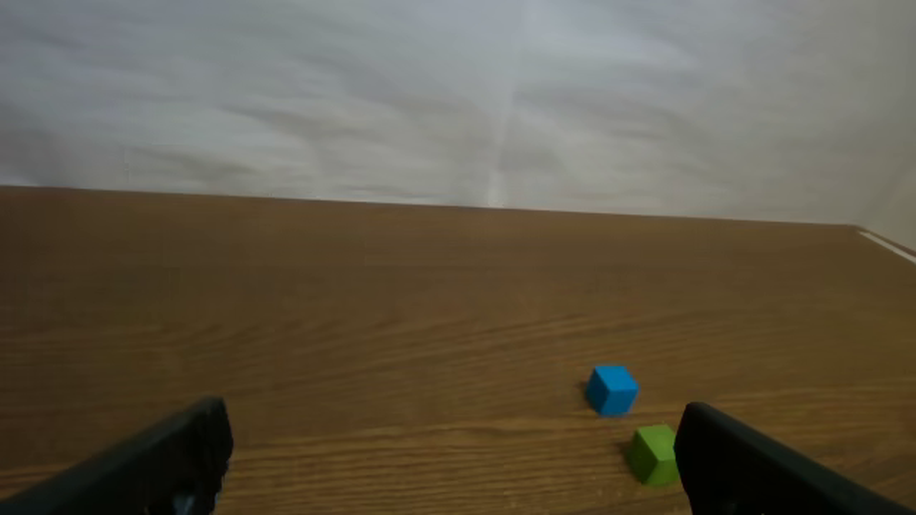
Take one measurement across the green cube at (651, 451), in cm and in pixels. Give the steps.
Actual size: about 3.7 cm
Opposite edges: (649, 427), (654, 485)
Apparent size = sqrt((654 - 649)^2 + (485 - 427)^2) = 58 px
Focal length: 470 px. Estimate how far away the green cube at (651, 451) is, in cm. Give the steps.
Depth = focal length * actual size / apparent size = 470 * 3.7 / 58 = 30.0 cm
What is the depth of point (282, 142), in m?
0.573
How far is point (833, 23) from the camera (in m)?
0.666
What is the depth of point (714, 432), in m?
0.080
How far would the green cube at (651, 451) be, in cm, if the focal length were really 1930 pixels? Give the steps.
Depth = focal length * actual size / apparent size = 1930 * 3.7 / 58 = 123.1 cm
